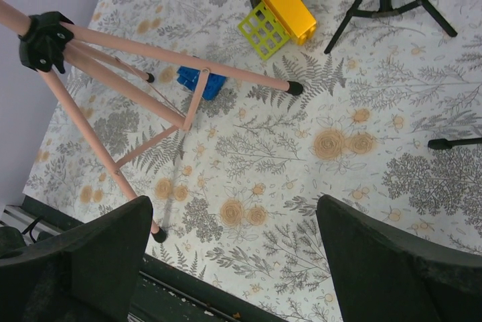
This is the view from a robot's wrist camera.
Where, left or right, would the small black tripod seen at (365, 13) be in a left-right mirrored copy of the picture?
left
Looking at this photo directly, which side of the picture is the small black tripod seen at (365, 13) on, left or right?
right
